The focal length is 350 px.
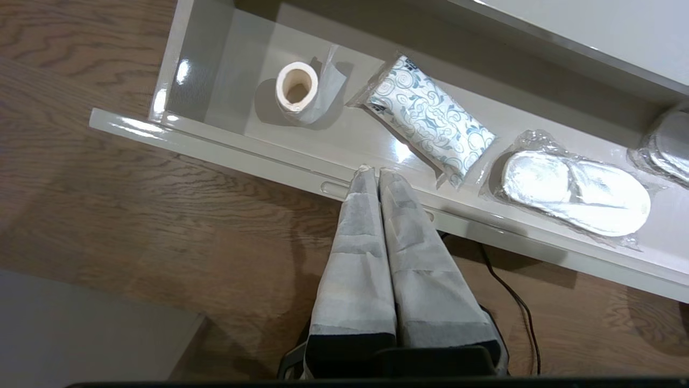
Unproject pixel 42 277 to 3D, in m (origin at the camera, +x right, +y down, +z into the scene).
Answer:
(-0.786, 0.204, 0.909)

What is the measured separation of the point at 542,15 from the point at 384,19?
25.3 centimetres

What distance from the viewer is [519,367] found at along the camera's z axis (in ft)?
3.592

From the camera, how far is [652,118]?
0.615 meters

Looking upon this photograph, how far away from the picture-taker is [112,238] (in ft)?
3.021

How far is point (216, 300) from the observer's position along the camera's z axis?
0.969 metres

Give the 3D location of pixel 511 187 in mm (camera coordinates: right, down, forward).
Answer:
(271, -19, 569)

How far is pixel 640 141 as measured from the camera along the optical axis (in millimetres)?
617

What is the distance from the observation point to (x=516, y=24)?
0.367m

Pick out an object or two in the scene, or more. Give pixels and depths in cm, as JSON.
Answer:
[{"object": "slot handle", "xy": [336, 189], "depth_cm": 36.3}]

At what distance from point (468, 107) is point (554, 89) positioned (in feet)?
0.515

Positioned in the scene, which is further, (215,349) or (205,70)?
(215,349)

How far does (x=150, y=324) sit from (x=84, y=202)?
0.363 m

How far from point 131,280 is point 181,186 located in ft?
0.951

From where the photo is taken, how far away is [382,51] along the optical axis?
555 mm

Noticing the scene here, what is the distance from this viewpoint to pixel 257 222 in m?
0.957

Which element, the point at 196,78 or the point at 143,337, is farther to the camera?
the point at 143,337

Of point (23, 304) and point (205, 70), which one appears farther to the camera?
point (23, 304)
